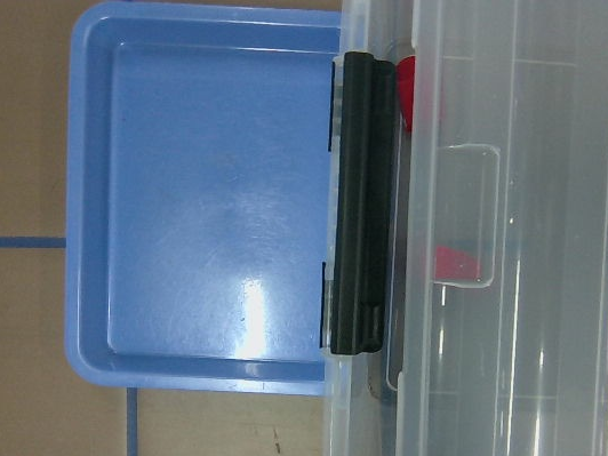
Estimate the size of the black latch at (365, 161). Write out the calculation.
Real span ≈ 17.8 cm
Edges: (355, 354), (372, 56)
Span in the image = √((372 - 355)² + (354 - 56)²) = 298 px
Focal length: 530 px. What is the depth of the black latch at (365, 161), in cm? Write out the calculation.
Depth = focal length · real span / span in the image = 530 · 17.8 / 298 = 31.7 cm
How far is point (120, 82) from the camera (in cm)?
48.3
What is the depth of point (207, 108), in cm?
48.4
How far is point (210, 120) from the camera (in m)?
0.484
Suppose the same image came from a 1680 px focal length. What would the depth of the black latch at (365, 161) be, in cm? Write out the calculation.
Depth = focal length · real span / span in the image = 1680 · 17.8 / 298 = 100.3 cm
